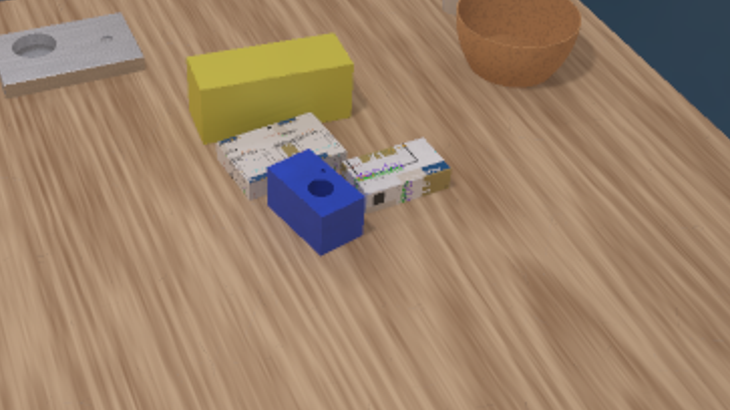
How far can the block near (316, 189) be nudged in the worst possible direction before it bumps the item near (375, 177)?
0.7 inches
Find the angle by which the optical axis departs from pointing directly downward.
48 deg
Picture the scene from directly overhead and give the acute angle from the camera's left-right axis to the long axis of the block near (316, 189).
51 deg
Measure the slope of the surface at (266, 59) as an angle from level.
0 deg
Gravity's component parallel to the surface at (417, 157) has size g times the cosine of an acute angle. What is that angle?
90 deg
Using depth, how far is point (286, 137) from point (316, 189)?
3.5 inches
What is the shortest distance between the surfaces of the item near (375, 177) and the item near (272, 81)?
3.1 inches
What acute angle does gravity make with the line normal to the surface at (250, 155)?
0 deg
